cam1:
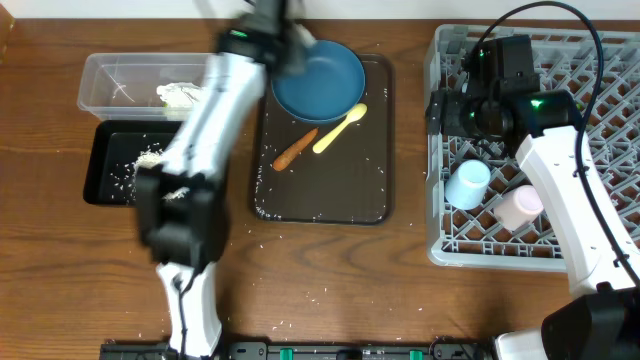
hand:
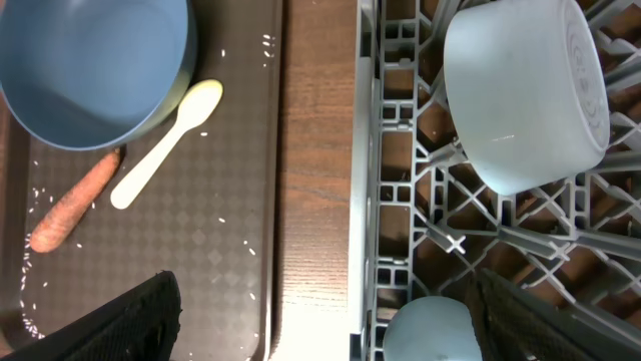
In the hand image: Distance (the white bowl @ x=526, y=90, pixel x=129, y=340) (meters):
0.179
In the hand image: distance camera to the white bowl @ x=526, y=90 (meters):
0.151
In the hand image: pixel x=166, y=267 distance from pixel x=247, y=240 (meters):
0.090
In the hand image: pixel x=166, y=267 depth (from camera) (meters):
0.316
